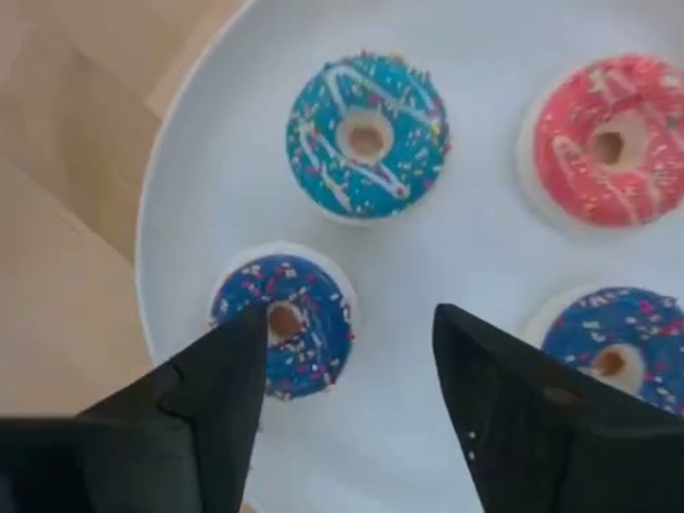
(1) Suppose the tiny blue sprinkled donut at pixel (620,335) gets bumped leftward in the photo. Does that move it toward the centre?
Solution: yes
(2) If the right half of the photo were blacked out, could you still see the tiny red donut at pixel (620,143)?
Solution: no
